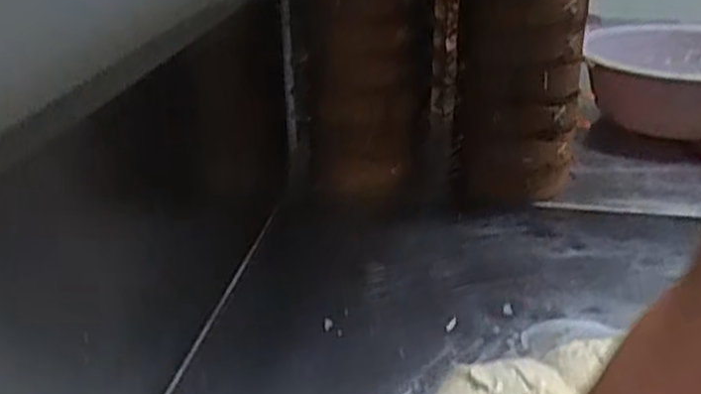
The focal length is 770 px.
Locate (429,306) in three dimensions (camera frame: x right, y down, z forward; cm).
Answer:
(9.0, 12.4, 88.1)

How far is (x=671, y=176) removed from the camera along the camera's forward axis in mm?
1209

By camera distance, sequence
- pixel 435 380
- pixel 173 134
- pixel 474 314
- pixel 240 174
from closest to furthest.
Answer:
pixel 435 380, pixel 474 314, pixel 173 134, pixel 240 174

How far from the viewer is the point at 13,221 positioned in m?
1.159

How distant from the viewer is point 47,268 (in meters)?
1.268

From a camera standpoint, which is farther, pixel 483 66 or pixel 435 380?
pixel 483 66

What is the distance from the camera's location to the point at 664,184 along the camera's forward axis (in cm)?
118.7

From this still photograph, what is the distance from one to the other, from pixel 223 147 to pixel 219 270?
1.052 ft

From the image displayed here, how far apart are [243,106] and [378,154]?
0.327 meters

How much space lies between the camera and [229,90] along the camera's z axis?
1066mm

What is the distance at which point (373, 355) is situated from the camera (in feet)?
2.660

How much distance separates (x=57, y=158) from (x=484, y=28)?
0.612m

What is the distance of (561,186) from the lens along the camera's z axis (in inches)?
45.92

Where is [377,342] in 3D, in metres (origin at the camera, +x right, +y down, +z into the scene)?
(0.029, 0.156, 0.826)

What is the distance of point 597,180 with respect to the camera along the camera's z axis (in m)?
1.212

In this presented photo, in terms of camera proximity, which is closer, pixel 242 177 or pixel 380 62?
pixel 380 62

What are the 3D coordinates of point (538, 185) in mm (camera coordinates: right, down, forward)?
(279, -18, 1138)

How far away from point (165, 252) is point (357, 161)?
1.181 feet

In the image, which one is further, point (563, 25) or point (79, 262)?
point (79, 262)

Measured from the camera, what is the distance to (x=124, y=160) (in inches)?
42.77

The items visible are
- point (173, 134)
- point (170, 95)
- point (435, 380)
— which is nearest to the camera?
point (435, 380)

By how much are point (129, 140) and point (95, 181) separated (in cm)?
10.8

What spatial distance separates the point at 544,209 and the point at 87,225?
69.6 centimetres
